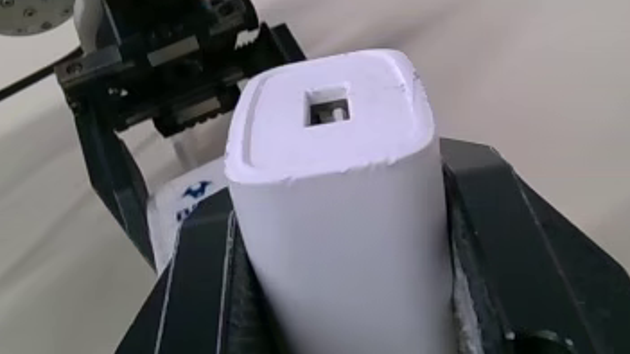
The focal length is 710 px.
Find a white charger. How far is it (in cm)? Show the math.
Position in the image: (350, 263)
Edge pixels: (268, 298), (452, 263)
Span in the image = √((452 − 268)² + (298 − 263)²) = 187 px
Actual span ≈ 1.9 cm
Depth = focal length × actual span / span in the image = 710 × 1.9 / 187 = 7.2 cm
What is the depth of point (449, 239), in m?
0.07
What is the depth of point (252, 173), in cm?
7.0
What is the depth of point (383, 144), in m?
0.07
